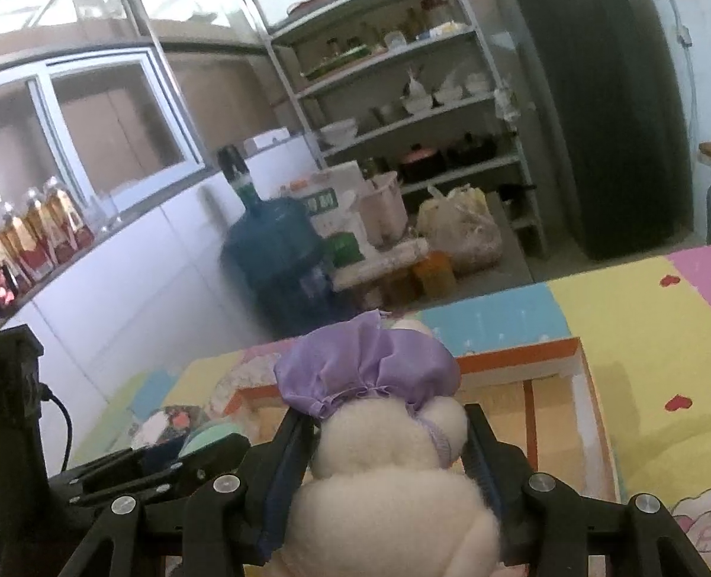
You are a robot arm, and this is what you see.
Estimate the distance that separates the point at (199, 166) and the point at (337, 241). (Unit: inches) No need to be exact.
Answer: My estimate is 23in.
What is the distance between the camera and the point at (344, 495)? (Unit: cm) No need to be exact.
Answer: Close to 7cm.
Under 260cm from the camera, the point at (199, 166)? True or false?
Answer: true
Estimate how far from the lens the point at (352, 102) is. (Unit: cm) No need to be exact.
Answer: It's about 192cm away.
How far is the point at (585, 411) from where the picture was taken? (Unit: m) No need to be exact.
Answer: About 0.17m.
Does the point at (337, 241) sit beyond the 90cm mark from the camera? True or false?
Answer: true
